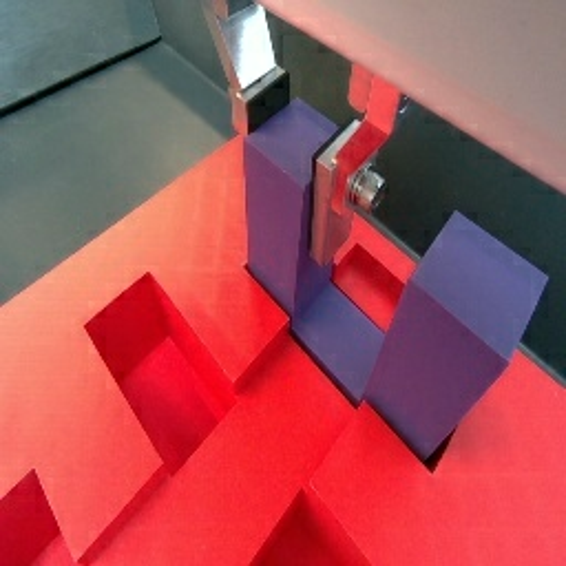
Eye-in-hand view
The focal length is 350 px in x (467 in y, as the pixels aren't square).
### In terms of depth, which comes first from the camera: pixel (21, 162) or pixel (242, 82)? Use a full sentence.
Looking at pixel (21, 162) and pixel (242, 82), the camera sits closer to pixel (242, 82).

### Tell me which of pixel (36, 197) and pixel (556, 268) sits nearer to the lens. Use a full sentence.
From the camera's viewpoint, the closer of pixel (36, 197) and pixel (556, 268) is pixel (556, 268).

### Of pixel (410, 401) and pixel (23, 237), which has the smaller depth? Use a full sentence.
Between pixel (23, 237) and pixel (410, 401), the nearer to the camera turns out to be pixel (410, 401).

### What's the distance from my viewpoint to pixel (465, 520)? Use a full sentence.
The estimated depth of pixel (465, 520) from the camera is 11.9 cm.

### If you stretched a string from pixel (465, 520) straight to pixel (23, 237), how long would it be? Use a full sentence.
The real-world distance between pixel (465, 520) and pixel (23, 237) is approximately 28.7 cm.

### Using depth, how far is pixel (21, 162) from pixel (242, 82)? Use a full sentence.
A string stretched from pixel (21, 162) to pixel (242, 82) would measure 24.8 cm.

